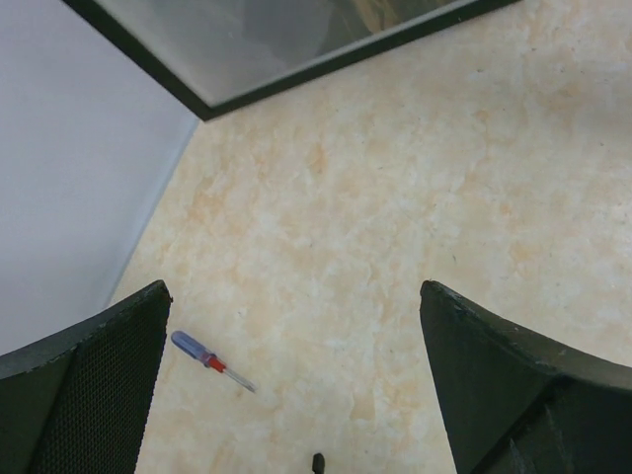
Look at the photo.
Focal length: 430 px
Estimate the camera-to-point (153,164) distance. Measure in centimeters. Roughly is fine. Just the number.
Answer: 70
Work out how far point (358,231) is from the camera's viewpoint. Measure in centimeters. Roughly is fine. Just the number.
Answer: 52
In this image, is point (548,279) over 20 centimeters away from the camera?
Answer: Yes.
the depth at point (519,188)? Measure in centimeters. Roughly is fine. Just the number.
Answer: 45
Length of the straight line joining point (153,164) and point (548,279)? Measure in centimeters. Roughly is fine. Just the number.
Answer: 59
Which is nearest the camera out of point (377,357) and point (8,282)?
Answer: point (377,357)
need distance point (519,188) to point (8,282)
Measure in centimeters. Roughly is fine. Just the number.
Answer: 68
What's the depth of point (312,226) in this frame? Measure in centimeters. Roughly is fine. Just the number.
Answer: 56
